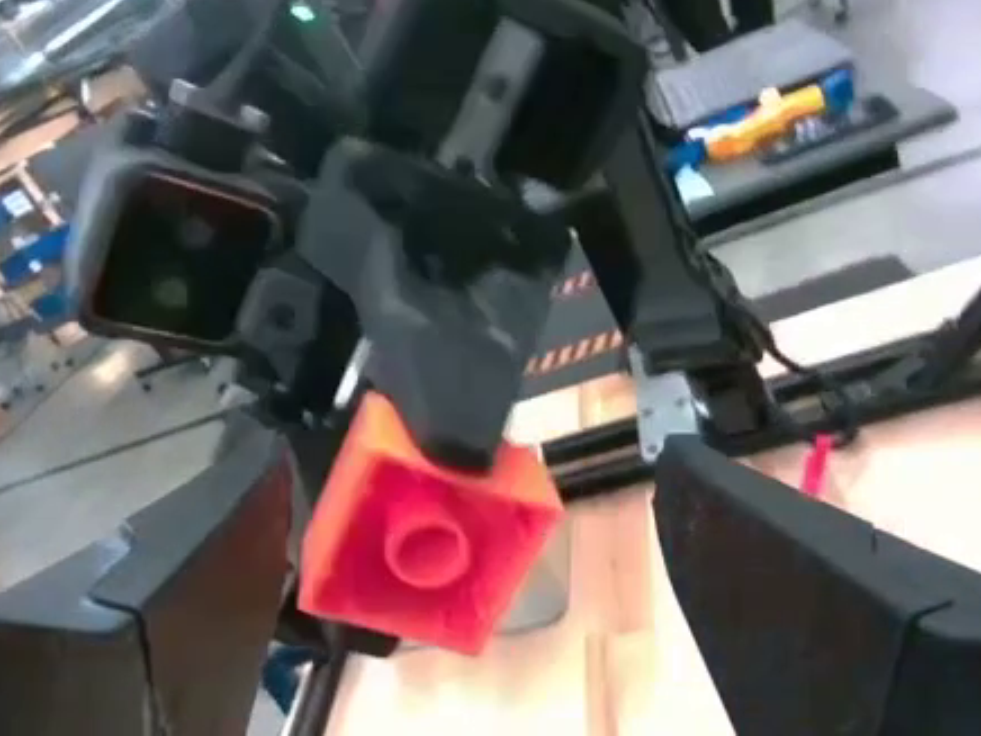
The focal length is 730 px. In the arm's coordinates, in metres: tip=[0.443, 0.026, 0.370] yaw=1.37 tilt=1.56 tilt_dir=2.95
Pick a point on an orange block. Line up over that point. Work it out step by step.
Orange block: at (426, 536)
Spot straight below the gripper: (476, 464)
Offset right in the image ≈ -0.010 m
Offset up in the image ≈ -0.006 m
Image right, in the arm's axes = (cos(yaw), sin(yaw)) = (cos(1.37), sin(1.37)) = (0.199, 0.980)
Image up, in the arm's axes = (-sin(yaw), cos(yaw)) = (-0.980, 0.199)
Move = offset right × image right + offset up × image up = -0.010 × (0.199, 0.980) + (-0.006) × (-0.980, 0.199) = (0.004, -0.011) m
New position = tip + move = (0.443, 0.026) + (0.004, -0.011) = (0.447, 0.015) m
Length of the move = √(0.004² + (-0.011)²) = 0.012 m
Lined up already (within 0.02 m)? 0.012 < 0.02, so yes
